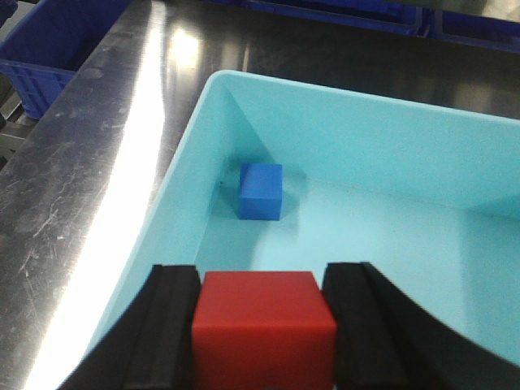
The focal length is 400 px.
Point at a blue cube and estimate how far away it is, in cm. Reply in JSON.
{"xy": [260, 191], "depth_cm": 32.0}
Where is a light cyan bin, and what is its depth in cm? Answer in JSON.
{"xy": [390, 146], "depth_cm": 32.3}
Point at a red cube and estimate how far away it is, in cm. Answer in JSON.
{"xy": [264, 326], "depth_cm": 9.1}
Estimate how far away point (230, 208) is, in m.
0.35
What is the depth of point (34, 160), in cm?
37.4
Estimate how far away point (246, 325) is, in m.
0.09
